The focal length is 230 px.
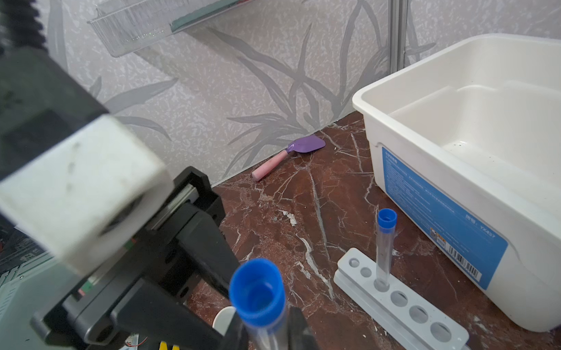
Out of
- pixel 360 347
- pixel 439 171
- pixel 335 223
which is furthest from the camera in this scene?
pixel 335 223

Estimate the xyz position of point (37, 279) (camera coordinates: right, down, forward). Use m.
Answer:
(-0.642, 0.258, 0.556)

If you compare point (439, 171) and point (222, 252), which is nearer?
point (222, 252)

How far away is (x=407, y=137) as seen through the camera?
274mm

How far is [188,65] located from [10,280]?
0.76 meters

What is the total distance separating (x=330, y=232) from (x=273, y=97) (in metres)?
0.40

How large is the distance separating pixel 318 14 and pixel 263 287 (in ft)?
2.18

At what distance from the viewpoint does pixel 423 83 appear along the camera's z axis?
0.40 meters

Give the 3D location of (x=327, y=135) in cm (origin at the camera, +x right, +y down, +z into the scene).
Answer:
(12.2, -9.7, 62.9)

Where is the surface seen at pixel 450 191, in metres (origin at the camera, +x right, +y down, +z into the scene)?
(0.181, 0.017, 0.260)

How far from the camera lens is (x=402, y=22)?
0.65 meters

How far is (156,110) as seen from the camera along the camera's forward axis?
56.0 centimetres

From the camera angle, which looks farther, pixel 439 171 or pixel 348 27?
pixel 348 27

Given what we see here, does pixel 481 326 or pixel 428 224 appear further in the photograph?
pixel 428 224

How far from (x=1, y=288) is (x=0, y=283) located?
1.33 inches

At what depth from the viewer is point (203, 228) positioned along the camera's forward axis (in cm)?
11.9

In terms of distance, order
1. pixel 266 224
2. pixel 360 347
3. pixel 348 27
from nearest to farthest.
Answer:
pixel 360 347, pixel 266 224, pixel 348 27

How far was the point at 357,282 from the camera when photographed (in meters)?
0.30

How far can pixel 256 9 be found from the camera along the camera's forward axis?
21.23 inches

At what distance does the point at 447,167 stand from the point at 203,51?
52.5 centimetres

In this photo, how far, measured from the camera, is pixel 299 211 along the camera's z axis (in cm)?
47.4

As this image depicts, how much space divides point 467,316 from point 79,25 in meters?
0.77

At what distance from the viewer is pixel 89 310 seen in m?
0.09
